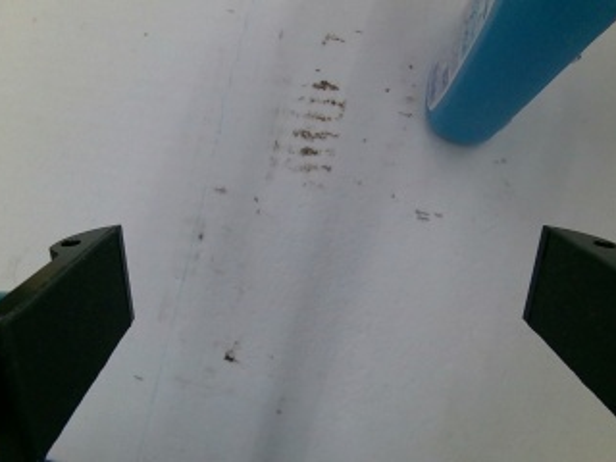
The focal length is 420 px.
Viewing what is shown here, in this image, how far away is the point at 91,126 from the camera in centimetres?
27.3

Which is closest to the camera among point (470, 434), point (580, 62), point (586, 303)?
point (586, 303)

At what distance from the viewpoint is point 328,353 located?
0.248 meters

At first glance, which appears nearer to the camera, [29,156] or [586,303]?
[586,303]

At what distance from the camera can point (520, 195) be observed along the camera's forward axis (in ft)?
0.845

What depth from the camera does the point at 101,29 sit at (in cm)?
28.3

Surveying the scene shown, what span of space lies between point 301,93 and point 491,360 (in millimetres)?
200

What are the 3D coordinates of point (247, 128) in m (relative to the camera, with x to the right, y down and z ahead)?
(-0.039, -0.067, 0.269)

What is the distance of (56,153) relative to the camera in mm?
271

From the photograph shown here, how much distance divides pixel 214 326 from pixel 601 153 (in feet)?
0.845

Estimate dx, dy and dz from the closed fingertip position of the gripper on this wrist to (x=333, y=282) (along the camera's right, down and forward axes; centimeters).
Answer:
(1.0, 2.3, 14.0)

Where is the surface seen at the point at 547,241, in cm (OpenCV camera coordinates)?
(5.4, 0.2, 9.6)

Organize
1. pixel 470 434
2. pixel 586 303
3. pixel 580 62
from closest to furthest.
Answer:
1. pixel 586 303
2. pixel 470 434
3. pixel 580 62

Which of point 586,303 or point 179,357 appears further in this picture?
point 179,357

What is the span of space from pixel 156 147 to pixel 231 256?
0.089 metres

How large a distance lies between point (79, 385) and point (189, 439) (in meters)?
0.194

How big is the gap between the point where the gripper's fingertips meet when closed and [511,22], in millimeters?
122

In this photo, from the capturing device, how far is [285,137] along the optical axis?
0.267 m

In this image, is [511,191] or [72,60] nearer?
[511,191]

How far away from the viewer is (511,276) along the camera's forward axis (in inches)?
9.87

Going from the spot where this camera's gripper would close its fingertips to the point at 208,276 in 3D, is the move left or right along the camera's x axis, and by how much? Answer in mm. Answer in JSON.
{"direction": "left", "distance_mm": 66}

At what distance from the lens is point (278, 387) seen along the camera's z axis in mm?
246

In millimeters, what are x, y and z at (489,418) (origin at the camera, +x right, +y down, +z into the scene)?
(103, 106, 240)

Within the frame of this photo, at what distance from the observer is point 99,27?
283 millimetres

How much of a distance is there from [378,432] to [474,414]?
0.182 ft

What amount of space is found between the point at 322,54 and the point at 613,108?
18.3 centimetres

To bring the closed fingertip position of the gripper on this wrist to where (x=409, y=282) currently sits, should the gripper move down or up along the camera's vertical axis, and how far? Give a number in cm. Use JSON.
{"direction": "down", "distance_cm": 2.3}
